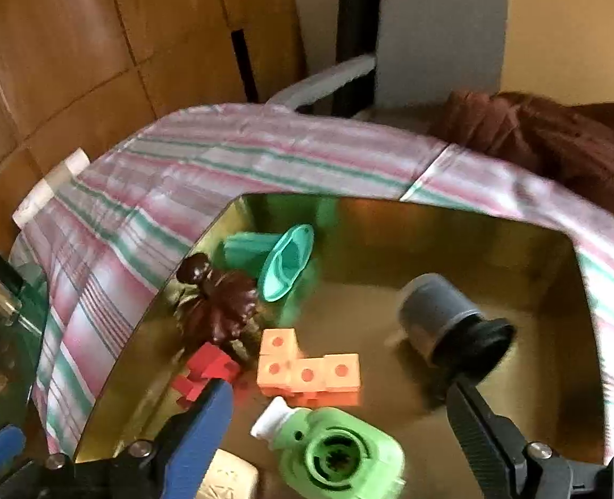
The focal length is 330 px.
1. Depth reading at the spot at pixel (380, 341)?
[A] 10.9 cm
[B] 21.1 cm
[B] 21.1 cm
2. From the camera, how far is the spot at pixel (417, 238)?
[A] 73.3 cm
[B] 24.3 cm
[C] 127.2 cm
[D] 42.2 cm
[B] 24.3 cm
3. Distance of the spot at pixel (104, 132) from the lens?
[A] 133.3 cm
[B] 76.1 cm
[B] 76.1 cm
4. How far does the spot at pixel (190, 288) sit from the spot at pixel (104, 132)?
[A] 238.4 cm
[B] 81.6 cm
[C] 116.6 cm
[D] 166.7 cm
[B] 81.6 cm
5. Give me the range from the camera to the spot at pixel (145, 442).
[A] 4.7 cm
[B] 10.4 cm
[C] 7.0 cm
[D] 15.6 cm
[C] 7.0 cm
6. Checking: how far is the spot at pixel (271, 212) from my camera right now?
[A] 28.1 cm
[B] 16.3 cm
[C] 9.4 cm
[A] 28.1 cm
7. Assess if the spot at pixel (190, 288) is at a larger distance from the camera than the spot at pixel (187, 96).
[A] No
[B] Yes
[A] No
